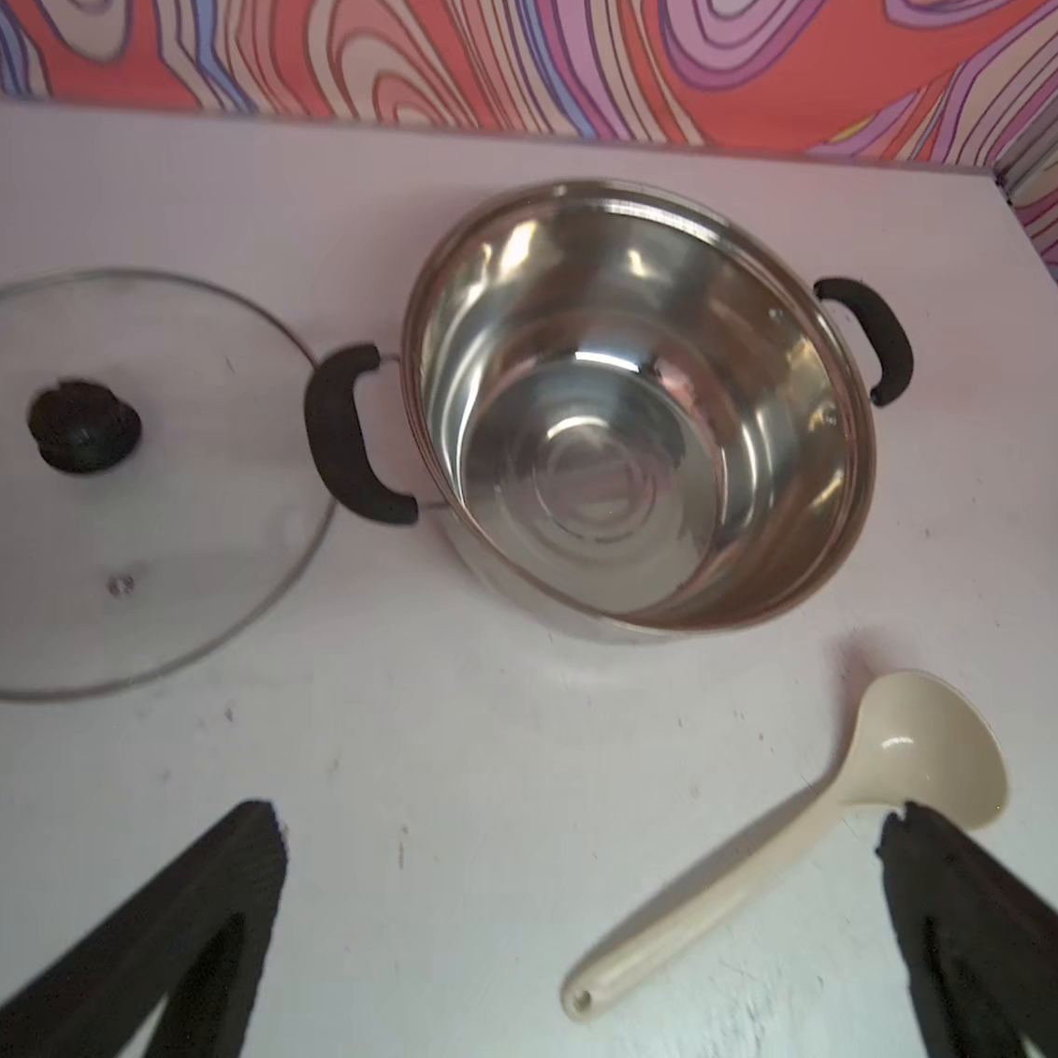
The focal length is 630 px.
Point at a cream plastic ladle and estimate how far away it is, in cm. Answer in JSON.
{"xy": [922, 751], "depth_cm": 41.8}
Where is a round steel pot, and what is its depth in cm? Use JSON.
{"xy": [635, 393], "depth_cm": 46.7}
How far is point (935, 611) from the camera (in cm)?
46.7
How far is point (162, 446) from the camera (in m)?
0.363
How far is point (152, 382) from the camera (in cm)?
37.6
